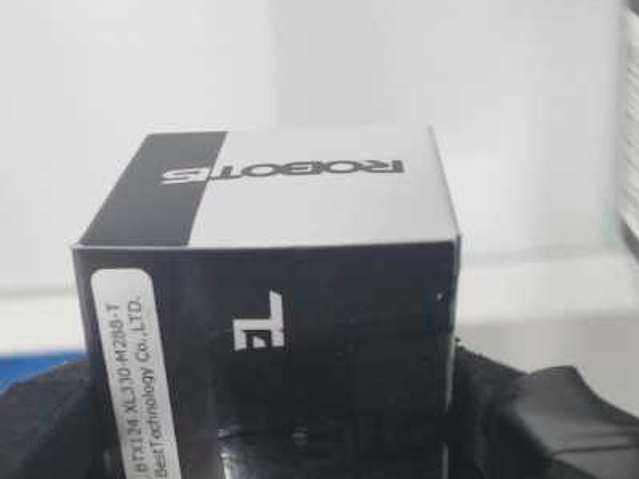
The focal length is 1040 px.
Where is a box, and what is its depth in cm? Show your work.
Position in the image: (266, 276)
Endpoints: (92, 371), (450, 371)
Size in pixels = 450 − 92 = 358 px
Actual size ≈ 4.7 cm
Distance from the camera = focal length × actual size ÷ size in pixels = 1040 × 4.7 ÷ 358 = 13.7 cm
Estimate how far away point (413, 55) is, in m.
0.224
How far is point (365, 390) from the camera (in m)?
0.136
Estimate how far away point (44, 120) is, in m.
0.237
